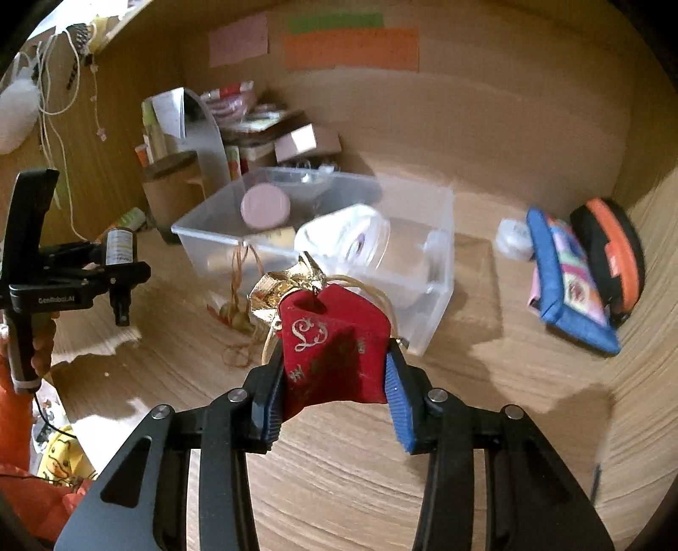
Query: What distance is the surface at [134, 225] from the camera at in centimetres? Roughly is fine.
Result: 35 centimeters
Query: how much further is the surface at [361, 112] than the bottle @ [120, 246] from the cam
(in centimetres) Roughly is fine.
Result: 15 centimeters
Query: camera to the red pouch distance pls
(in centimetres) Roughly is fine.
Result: 10 centimeters
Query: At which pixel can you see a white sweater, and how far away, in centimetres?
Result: No white sweater in view, so I can't say.
